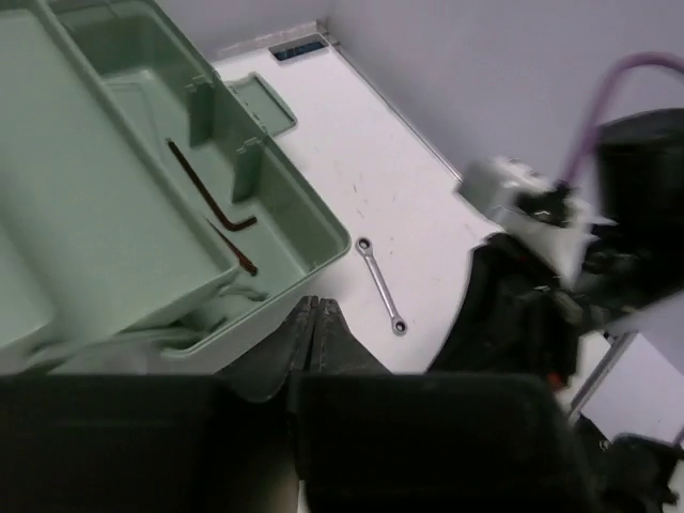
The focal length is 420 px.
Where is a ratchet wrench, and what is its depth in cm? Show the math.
Position in the image: (364, 248)
Edge pixels: (360, 237), (402, 335)
Span in the image = sqrt((402 - 360)^2 + (335 - 237)^2) = 107 px
Physical span ≈ 14.1 cm
Distance from the camera = focal length * physical span / span in the image = 420 * 14.1 / 107 = 55.3 cm
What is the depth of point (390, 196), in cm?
62.6
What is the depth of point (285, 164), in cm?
47.3
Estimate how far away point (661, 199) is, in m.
0.237
